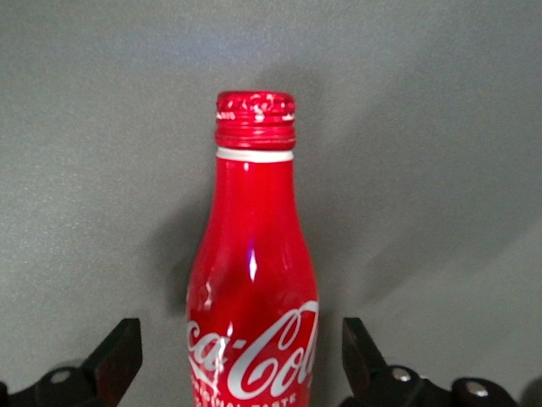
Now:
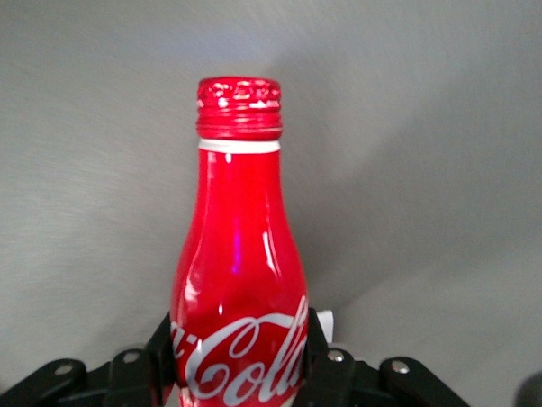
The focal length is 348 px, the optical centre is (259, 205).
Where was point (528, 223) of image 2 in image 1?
[498, 177]
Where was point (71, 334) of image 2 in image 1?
[21, 344]
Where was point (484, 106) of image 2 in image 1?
[440, 53]
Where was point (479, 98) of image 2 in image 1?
[434, 45]
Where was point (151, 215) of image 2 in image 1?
[91, 206]
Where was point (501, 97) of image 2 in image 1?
[457, 42]
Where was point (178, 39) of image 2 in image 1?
[93, 5]
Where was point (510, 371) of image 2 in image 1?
[493, 333]
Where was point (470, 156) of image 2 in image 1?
[430, 109]
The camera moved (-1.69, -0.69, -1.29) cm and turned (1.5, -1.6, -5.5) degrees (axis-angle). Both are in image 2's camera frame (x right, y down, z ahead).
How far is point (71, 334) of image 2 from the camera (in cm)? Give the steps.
Same point in image 1: (21, 344)
Lens distortion: small
Corrected for the turn = (21, 344) rotated by (-1.5, 1.6, 5.5) degrees = (20, 329)
Shift in x = 20 - 71 = -51 px
Pixels from centre = 20 - 259 = -239 px
Depth = (focal length · move right - pixels from centre · move ahead) / shift = (348 · (-1.69) - (-239) · (-1.29)) / (-51) = (-588.12 - 308.31) / (-51) = -896.43 / (-51) = 17.6 cm
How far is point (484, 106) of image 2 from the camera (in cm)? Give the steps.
Same point in image 1: (440, 53)
Lens distortion: small
Corrected for the turn = (440, 53) rotated by (-1.5, 1.6, 5.5) degrees = (464, 80)
Shift in y = 80 - 106 = -26 px
Pixels from centre = 80 - 205 = -125 px
Depth = (focal length · move down - pixels from centre · move ahead) / shift = (348 · (-0.69) - (-125) · (-1.29)) / (-26) = (-240.12 - 161.25) / (-26) = -401.37 / (-26) = 15.4 cm
